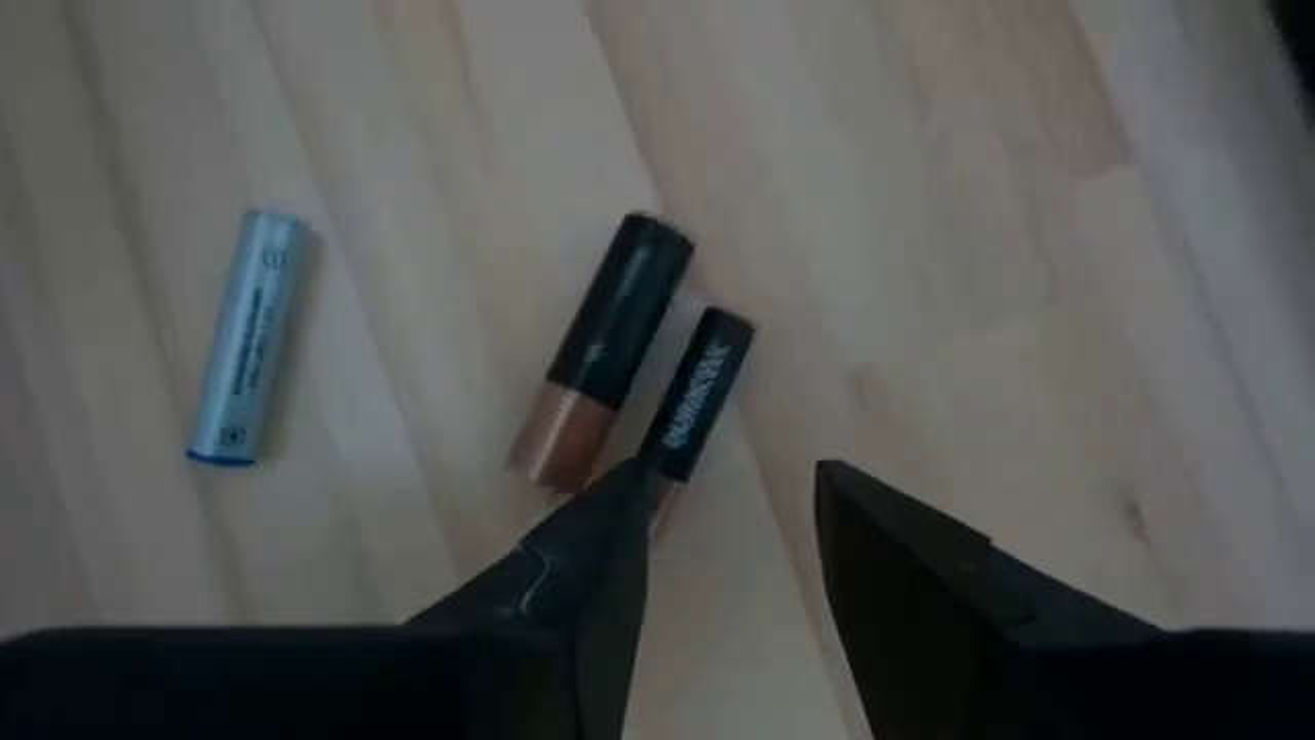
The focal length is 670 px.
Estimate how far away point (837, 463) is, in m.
0.104
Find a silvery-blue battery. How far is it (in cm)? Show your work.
Pixel: (276, 237)
Edges: (217, 463), (281, 214)
Apparent span = √((281 - 217)² + (463 - 214)²) = 257 px
True span ≈ 4.2 cm
Distance from the camera = focal length · true span / apparent span = 670 · 4.2 / 257 = 10.9 cm
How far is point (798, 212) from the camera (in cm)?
12.4
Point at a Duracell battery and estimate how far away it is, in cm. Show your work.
Pixel: (642, 270)
Edges: (540, 483), (662, 222)
Apparent span = √((662 - 540)² + (483 - 222)²) = 288 px
True span ≈ 4.8 cm
Distance from the camera = focal length · true span / apparent span = 670 · 4.8 / 288 = 11.2 cm
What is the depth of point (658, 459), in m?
0.112
